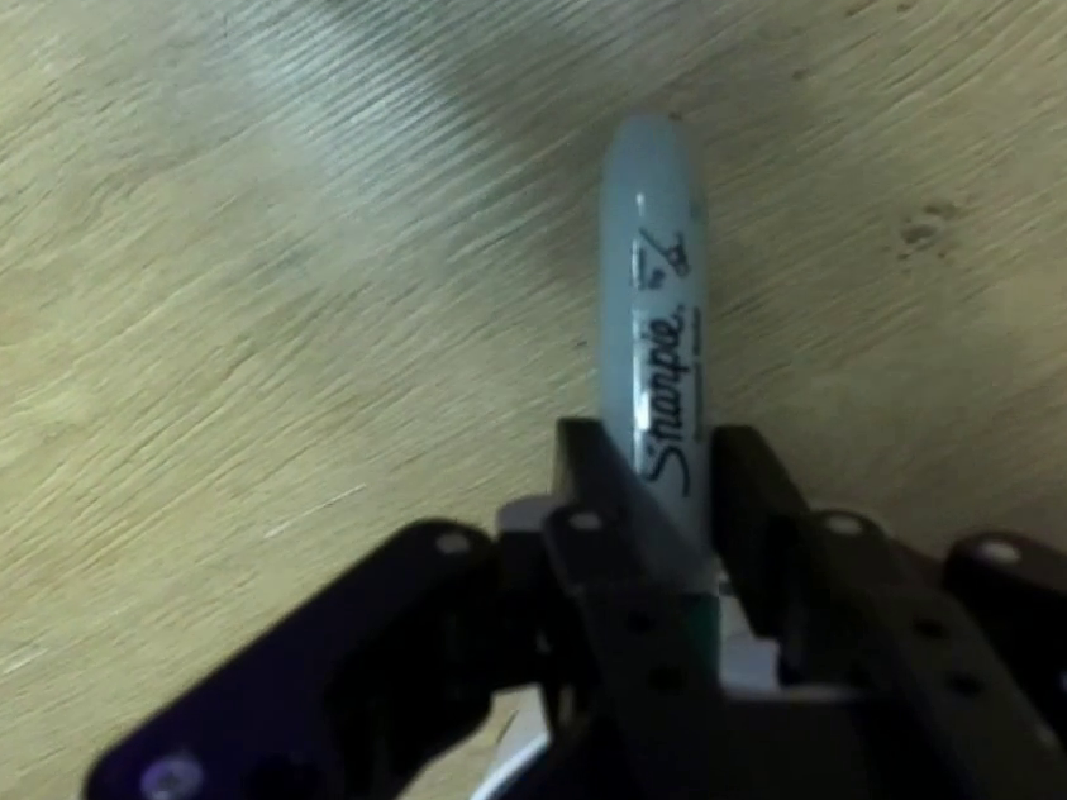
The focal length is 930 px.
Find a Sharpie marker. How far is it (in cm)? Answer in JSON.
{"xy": [655, 271], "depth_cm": 16.4}
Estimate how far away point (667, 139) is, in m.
0.173
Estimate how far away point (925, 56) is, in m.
0.285
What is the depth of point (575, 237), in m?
0.307
